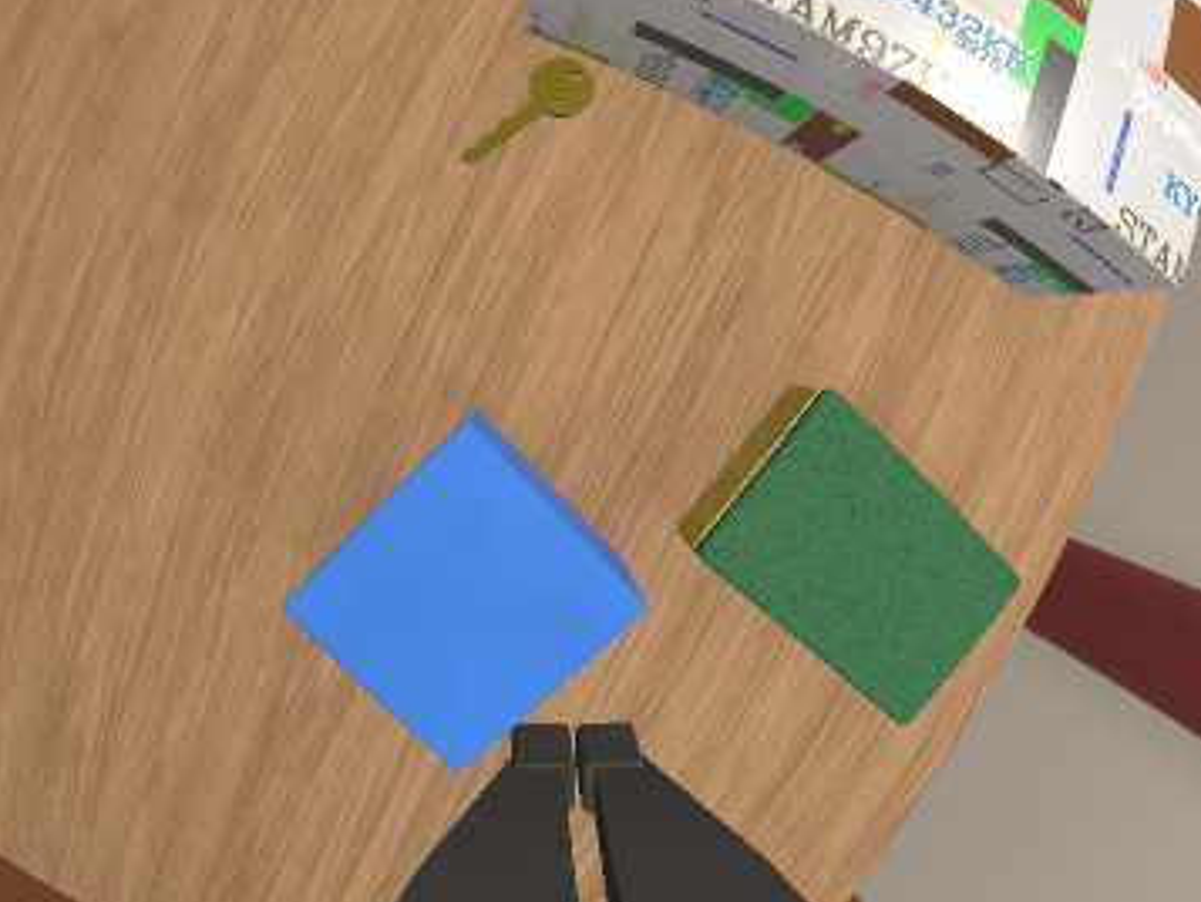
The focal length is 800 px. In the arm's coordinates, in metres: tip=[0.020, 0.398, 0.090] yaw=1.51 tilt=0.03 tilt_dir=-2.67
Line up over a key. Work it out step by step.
Key: pixel (546, 99)
Going straight down, the gripper lands at: (558, 618)
Error right in the picture ≈ -0.001 m
Error up in the picture ≈ 0.159 m
Picture right, in the arm's axes = (cos(yaw), sin(yaw)) = (cos(1.51), sin(1.51)) = (0.061, 0.998)
Picture up, in the arm's axes = (-sin(yaw), cos(yaw)) = (-0.998, 0.061)
Move = error right · picture right + error up · picture up = -0.001 · (0.061, 0.998) + 0.159 · (-0.998, 0.061) = (-0.159, 0.009) m
Target = tip + move = (0.020, 0.398) + (-0.159, 0.009) = (-0.139, 0.407) m
Length of the move = √((-0.159)² + 0.009²) = 0.159 m
Lined up already (within 0.02 m)? 0.159 ≥ 0.02, so no
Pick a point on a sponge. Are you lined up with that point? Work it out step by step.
Sponge: pixel (849, 550)
Going straight down, the gripper lands at: (558, 618)
Error right in the picture ≈ 0.091 m
Error up in the picture ≈ 0.015 m
Picture right, in the arm's axes = (cos(yaw), sin(yaw)) = (cos(1.51), sin(1.51)) = (0.061, 0.998)
Picture up, in the arm's axes = (-sin(yaw), cos(yaw)) = (-0.998, 0.061)
Move = error right · picture right + error up · picture up = 0.091 · (0.061, 0.998) + 0.015 · (-0.998, 0.061) = (-0.009, 0.092) m
Target = tip + move = (0.020, 0.398) + (-0.009, 0.092) = (0.011, 0.490) m
Length of the move = √((-0.009)² + 0.092²) = 0.092 m
Lined up (within 0.02 m)? 0.092 ≥ 0.02, so no
